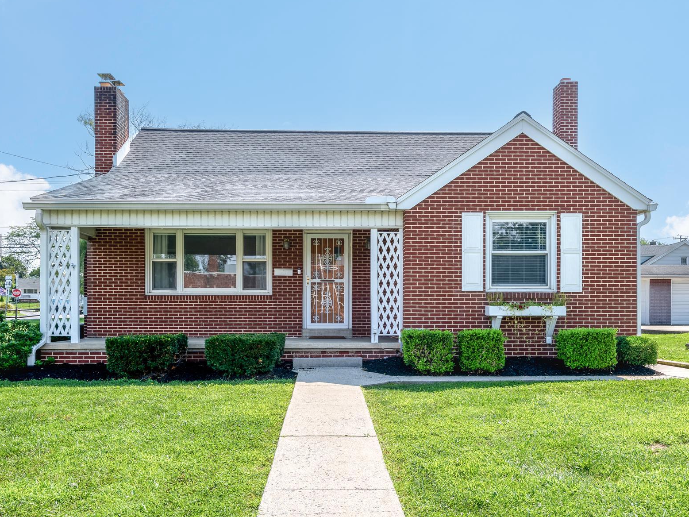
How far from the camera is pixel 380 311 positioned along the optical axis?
912 centimetres

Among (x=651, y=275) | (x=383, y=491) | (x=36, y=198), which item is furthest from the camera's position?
(x=651, y=275)

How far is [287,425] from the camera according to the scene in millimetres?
5094

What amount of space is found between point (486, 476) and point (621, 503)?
2.90ft

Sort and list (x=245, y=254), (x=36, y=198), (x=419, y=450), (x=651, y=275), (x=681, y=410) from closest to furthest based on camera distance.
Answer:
(x=419, y=450)
(x=681, y=410)
(x=36, y=198)
(x=245, y=254)
(x=651, y=275)

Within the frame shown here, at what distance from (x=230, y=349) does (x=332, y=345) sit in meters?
1.97

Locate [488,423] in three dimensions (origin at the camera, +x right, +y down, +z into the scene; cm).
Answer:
(150, 171, 505)

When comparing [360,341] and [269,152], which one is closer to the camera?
[360,341]

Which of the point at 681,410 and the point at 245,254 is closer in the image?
the point at 681,410

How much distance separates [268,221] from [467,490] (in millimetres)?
6362

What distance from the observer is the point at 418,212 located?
8697 millimetres

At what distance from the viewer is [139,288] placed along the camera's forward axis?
32.4ft

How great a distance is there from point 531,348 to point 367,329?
10.7 feet

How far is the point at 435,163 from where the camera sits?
1148cm

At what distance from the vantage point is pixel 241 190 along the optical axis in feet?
30.9

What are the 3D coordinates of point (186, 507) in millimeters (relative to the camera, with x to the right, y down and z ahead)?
(-1047, 1645, 3164)

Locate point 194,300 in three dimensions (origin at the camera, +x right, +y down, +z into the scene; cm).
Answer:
(-311, 87, 998)

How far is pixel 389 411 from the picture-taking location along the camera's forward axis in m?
5.64

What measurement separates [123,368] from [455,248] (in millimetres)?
5929

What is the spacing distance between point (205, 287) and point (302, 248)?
7.15 ft

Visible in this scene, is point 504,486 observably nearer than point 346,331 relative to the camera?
Yes

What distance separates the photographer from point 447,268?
8663 millimetres

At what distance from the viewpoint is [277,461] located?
13.4 feet
